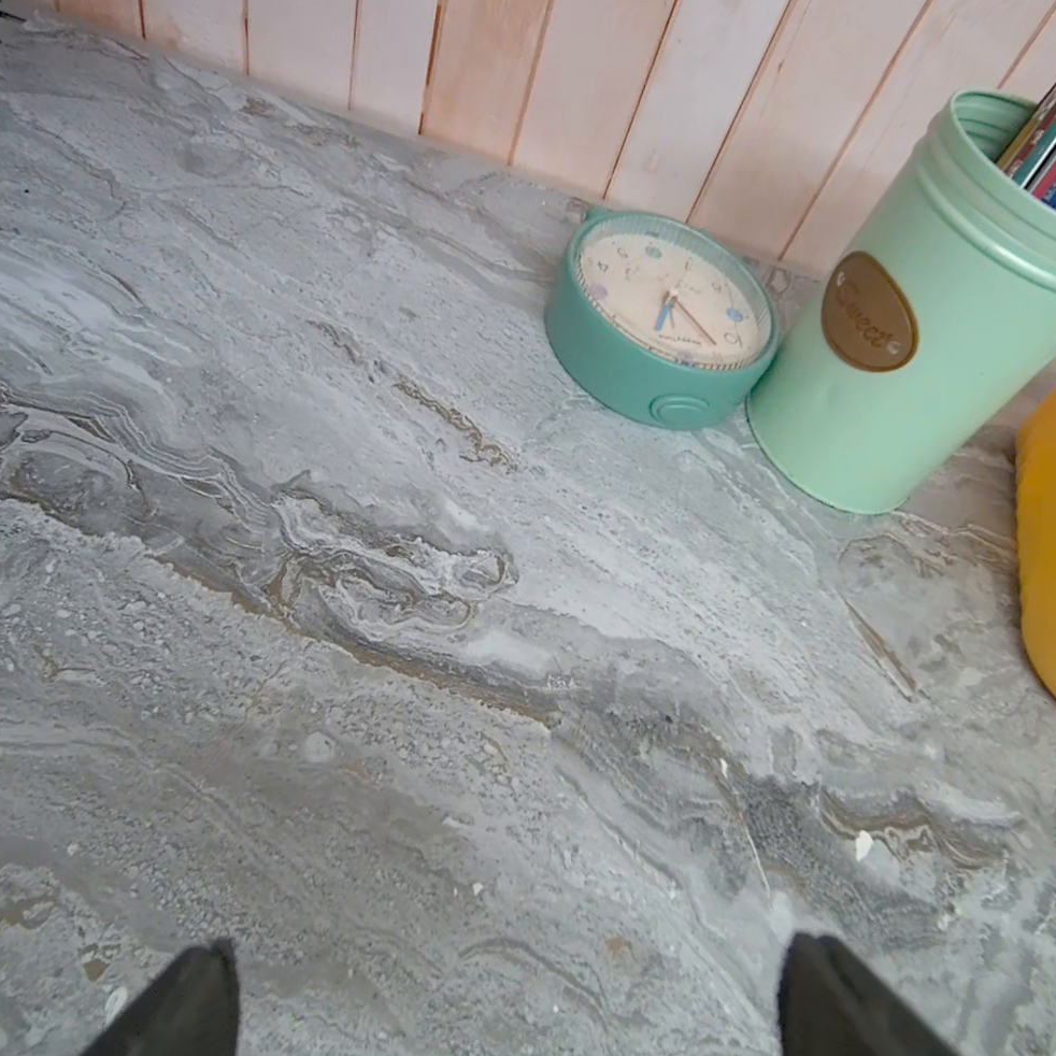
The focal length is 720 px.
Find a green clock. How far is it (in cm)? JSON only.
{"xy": [660, 318], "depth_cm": 36.6}
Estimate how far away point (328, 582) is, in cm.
28.2
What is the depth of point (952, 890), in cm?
28.3
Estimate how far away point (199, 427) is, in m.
0.303
